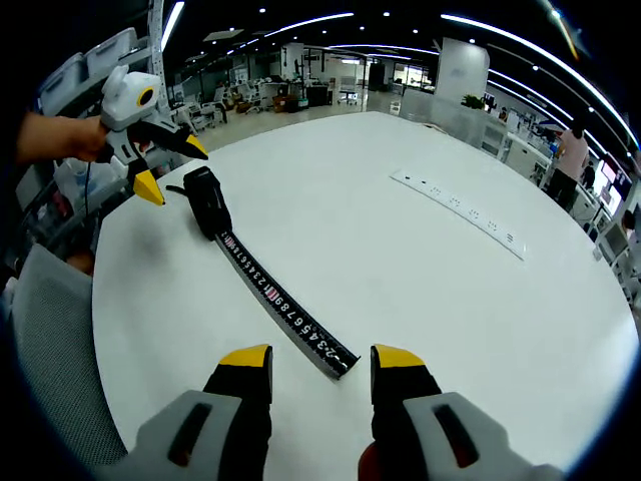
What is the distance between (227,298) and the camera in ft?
0.675

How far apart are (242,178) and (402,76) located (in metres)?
6.482

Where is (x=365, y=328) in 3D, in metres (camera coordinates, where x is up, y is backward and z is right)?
(-0.077, -0.188, 0.038)

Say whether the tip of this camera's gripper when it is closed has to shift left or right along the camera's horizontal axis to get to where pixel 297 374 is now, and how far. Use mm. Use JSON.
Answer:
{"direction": "left", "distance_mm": 27}

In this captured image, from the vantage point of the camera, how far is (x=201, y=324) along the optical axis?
0.182 metres

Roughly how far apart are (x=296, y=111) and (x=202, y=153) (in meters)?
4.583

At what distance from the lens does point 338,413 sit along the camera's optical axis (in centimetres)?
13.3

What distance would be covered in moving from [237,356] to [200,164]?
0.523 m

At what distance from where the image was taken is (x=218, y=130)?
3.214 meters

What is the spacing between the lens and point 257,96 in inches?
153.44

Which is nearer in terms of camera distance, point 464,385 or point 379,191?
point 464,385

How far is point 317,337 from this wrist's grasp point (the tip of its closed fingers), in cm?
4.7

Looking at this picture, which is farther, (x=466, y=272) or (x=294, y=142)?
(x=294, y=142)

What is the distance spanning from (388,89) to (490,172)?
612.8 cm

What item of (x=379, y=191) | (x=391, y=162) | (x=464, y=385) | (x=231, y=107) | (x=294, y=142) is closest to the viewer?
(x=464, y=385)

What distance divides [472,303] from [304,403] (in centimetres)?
20.9

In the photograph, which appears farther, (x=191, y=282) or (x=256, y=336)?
(x=191, y=282)

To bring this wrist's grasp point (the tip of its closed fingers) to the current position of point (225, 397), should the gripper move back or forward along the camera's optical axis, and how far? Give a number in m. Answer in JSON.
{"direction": "back", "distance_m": 0.068}

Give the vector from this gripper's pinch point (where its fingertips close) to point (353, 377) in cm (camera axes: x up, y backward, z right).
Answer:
(-5.0, -3.1, 2.0)

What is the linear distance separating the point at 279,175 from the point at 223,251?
0.198m

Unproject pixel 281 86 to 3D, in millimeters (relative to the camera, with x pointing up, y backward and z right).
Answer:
(3723, -3821, -998)

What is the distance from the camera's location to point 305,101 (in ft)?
12.621

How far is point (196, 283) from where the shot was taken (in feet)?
0.709

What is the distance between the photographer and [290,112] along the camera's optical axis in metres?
3.838

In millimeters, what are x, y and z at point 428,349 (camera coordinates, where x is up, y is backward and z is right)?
(-99, -170, 100)

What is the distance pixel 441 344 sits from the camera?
0.172 meters

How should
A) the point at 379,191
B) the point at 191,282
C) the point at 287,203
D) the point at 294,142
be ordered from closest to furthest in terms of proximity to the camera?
the point at 191,282 < the point at 287,203 < the point at 379,191 < the point at 294,142
